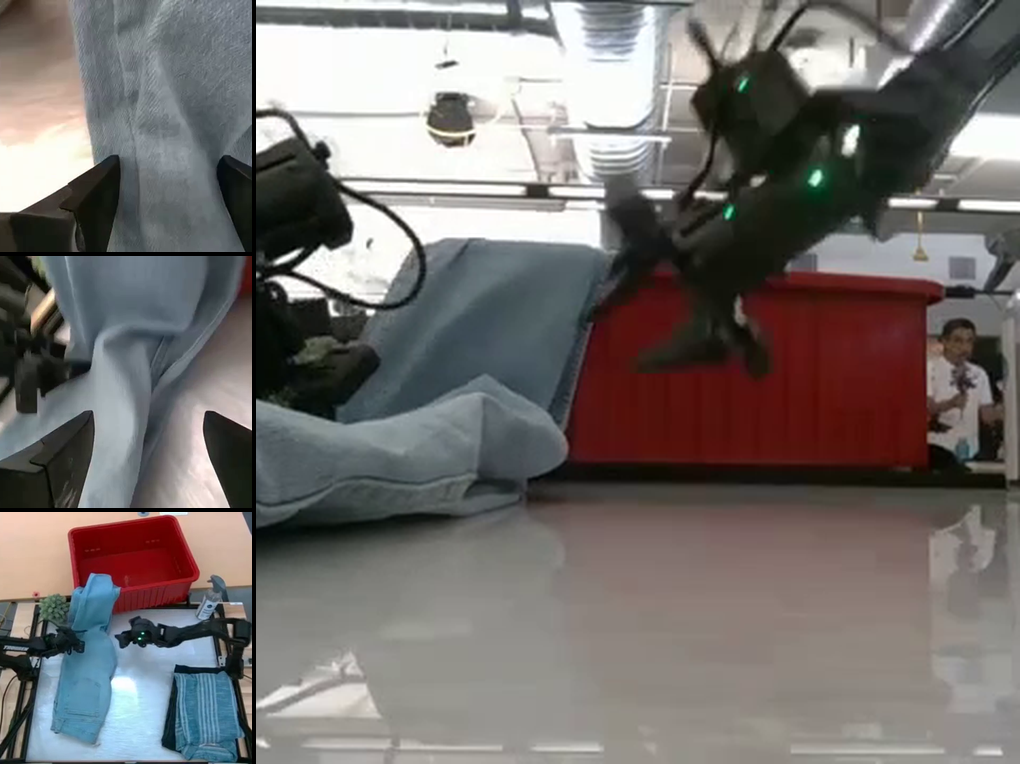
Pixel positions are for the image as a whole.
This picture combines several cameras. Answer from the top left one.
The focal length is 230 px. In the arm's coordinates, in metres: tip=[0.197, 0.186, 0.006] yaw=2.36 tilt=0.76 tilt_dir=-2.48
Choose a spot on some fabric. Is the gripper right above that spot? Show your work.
Fabric: pixel (203, 105)
Where the gripper would land: (169, 167)
Offset right in the picture ≈ 0.012 m
Offset up in the picture ≈ 0.023 m
Picture right, in the arm's axes = (cos(yaw), sin(yaw)) = (cos(2.36), sin(2.36)) = (-0.710, 0.704)
Picture up, in the arm's axes = (-sin(yaw), cos(yaw)) = (-0.704, -0.710)
Move = offset right * picture right + offset up * picture up = 0.012 * (-0.710, 0.704) + 0.023 * (-0.704, -0.710) = (-0.025, -0.008) m
Goal = tip + move = (0.197, 0.186) + (-0.025, -0.008) = (0.172, 0.178) m
Length of the move = sqrt((-0.025)^2 + (-0.008)^2) = 0.026 m
Lined up (within 0.02 m)? 0.026 >= 0.02, so no
